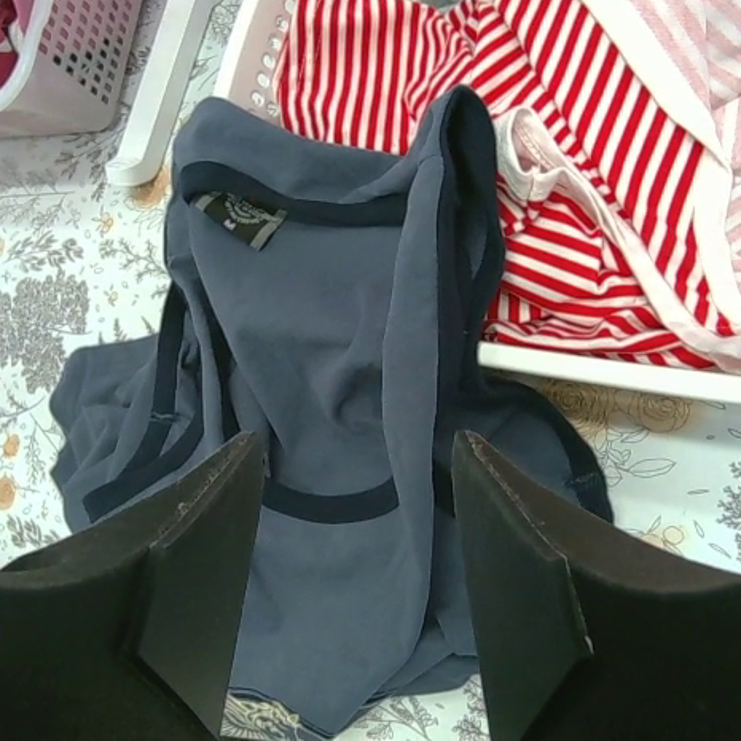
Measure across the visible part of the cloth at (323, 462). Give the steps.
Actual span ≈ 32.2 cm
Edge pixels: (208, 99), (395, 688)
Span in the image = √((395 − 208)² + (688 − 99)²) = 618 px
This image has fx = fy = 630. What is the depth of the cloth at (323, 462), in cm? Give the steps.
Distance from the camera = focal length × actual span ÷ span in the image = 630 × 32.2 ÷ 618 = 32.8 cm
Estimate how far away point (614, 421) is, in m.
0.312
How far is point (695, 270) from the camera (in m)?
0.249
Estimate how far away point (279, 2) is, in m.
0.359
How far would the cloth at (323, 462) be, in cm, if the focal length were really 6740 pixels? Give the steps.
Distance from the camera = focal length × actual span ÷ span in the image = 6740 × 32.2 ÷ 618 = 351.2 cm
